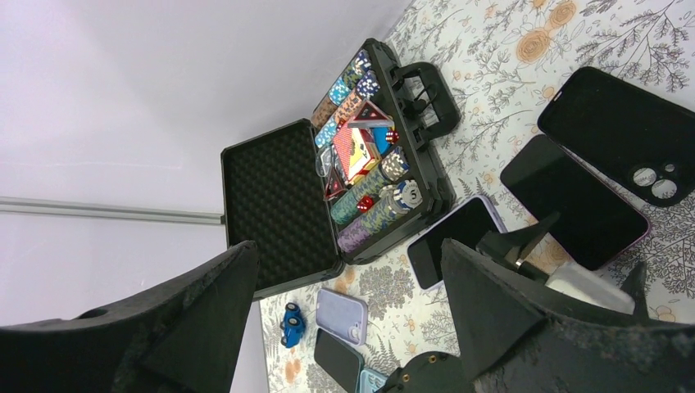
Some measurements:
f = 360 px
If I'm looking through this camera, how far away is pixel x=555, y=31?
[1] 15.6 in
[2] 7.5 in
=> [1]
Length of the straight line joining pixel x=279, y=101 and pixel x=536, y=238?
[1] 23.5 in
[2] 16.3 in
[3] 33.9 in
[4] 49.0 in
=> [1]
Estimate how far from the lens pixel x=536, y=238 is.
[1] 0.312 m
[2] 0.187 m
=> [1]
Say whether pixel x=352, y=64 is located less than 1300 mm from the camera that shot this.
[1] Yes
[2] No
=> [1]
